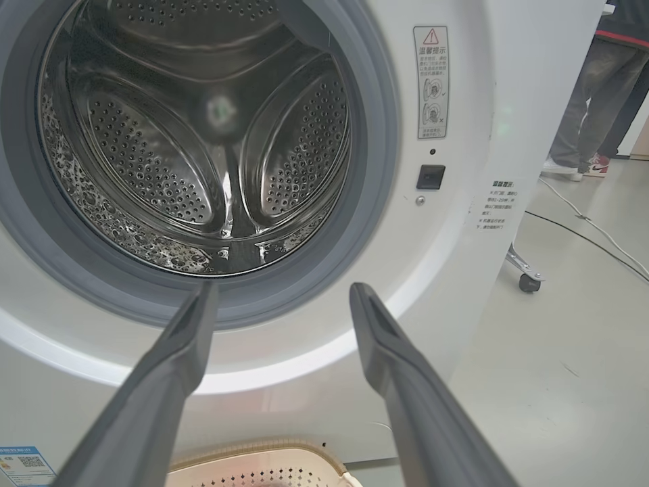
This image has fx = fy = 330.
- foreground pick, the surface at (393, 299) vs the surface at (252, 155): surface at (393, 299)
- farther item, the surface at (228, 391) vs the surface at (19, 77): surface at (228, 391)
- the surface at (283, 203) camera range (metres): 0.625
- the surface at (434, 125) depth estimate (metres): 0.271
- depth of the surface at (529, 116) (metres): 0.267
